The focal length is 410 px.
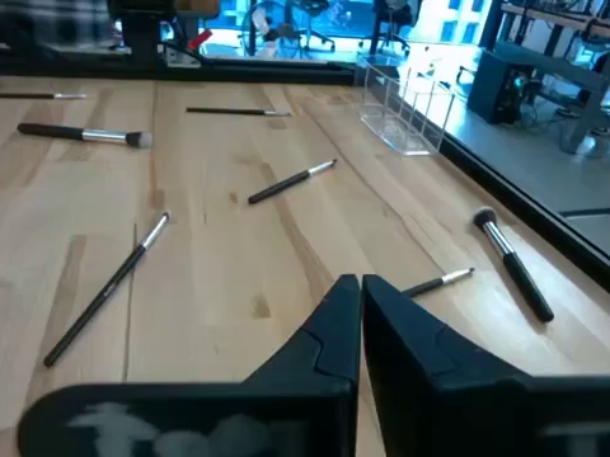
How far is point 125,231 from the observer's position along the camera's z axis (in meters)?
0.331

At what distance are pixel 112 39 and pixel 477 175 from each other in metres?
0.632

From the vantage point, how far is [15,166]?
1.299 ft

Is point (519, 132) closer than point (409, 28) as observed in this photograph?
Yes

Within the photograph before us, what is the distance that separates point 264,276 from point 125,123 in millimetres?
317

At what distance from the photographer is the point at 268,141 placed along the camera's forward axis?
500 millimetres

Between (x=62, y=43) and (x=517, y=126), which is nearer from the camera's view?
(x=62, y=43)

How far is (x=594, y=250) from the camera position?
0.343 metres

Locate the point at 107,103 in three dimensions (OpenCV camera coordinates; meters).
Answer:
(-0.258, -0.164, 0.553)

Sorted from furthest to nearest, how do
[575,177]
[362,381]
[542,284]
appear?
[575,177] → [542,284] → [362,381]

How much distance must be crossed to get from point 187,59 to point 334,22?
13.931 feet

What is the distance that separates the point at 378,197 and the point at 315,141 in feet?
0.460

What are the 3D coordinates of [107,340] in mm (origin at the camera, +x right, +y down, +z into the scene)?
(-114, 65, 245)

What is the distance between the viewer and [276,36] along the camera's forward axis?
3.748 m

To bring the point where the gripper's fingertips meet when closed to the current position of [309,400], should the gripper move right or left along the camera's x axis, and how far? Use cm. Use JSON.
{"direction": "left", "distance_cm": 1.6}

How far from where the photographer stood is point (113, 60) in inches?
25.37

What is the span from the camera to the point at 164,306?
27.0 cm

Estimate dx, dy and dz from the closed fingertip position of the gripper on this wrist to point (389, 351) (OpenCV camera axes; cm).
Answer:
(-0.1, 0.6, -3.1)

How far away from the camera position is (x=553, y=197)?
2254 millimetres

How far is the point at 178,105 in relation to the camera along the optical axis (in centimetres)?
57.1

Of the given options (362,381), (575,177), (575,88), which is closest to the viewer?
(362,381)

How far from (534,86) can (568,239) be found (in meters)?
3.369

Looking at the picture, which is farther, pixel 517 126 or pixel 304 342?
pixel 517 126

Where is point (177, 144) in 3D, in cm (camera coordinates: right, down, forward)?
(-14.3, -9.5, 47.2)

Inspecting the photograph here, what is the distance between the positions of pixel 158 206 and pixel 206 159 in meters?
0.101

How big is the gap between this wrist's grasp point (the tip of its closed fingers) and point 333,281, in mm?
197

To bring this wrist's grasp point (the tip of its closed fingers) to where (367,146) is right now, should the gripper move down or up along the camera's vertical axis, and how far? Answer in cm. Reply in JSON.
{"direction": "up", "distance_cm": 12.1}
